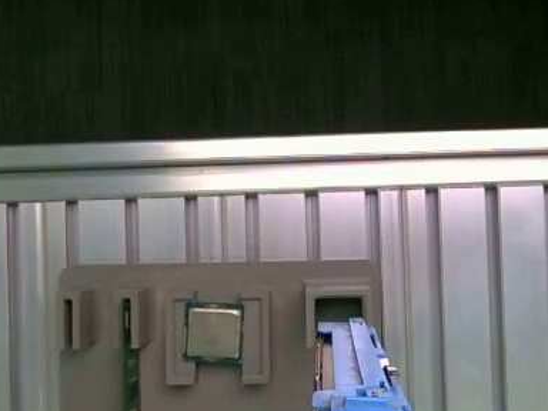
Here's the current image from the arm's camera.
Question: Would you say pixel column 197, row 22 is behind pixel column 358, row 293, depth-wise, from the camera's view? Return JSON.
Answer: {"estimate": true}

Question: Depth check: which is nearer the camera, pixel column 86, row 210 or pixel column 37, row 107? Return JSON.
Answer: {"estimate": "pixel column 86, row 210"}

Question: If I'm looking through this camera, how far away is pixel column 216, row 257? (Unit: millimetres) No need to be exact. Return JSON.
Answer: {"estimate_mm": 375}

Question: distance camera pixel column 343, row 7
(Unit: millimetres) No need to be exact. Return JSON.
Answer: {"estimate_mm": 1160}

Question: Distance of pixel column 473, row 82 from the lens? (Unit: millimetres) No need to be exact. Return JSON.
Answer: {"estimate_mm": 1137}

